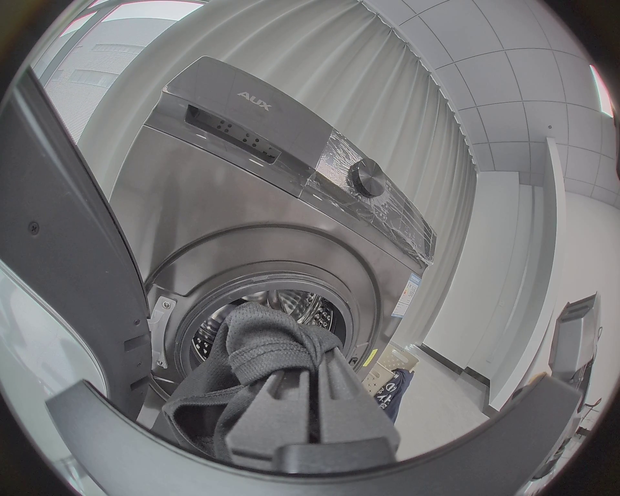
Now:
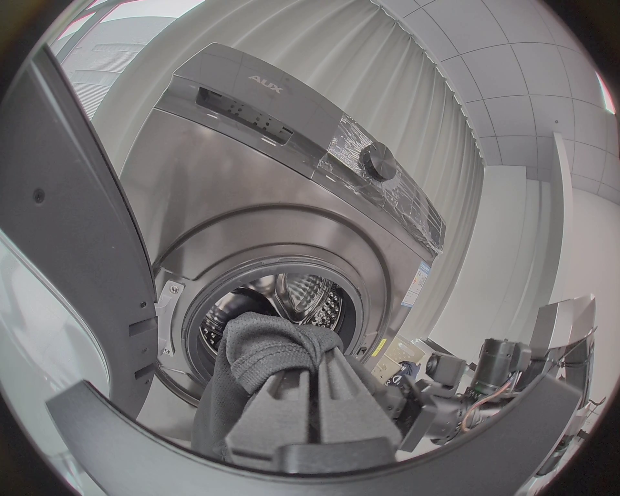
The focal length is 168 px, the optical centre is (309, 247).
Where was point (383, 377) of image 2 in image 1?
[376, 385]
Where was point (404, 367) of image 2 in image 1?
[397, 375]
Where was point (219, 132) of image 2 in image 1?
[208, 152]
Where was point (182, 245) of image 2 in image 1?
[174, 262]
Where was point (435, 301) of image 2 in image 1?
[429, 308]
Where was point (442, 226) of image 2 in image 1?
[432, 237]
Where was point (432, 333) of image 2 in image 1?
[426, 338]
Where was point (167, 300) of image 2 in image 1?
[159, 315]
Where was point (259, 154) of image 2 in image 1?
[248, 174]
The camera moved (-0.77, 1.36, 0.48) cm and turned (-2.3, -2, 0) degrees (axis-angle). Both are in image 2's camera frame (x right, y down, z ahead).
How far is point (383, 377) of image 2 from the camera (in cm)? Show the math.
In image 1: (376, 385)
Lens distortion: too large to triangulate
Estimated depth ≈ 54.1 cm
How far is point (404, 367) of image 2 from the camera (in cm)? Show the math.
In image 1: (397, 375)
Lens distortion: too large to triangulate
Estimated depth ≈ 50.0 cm
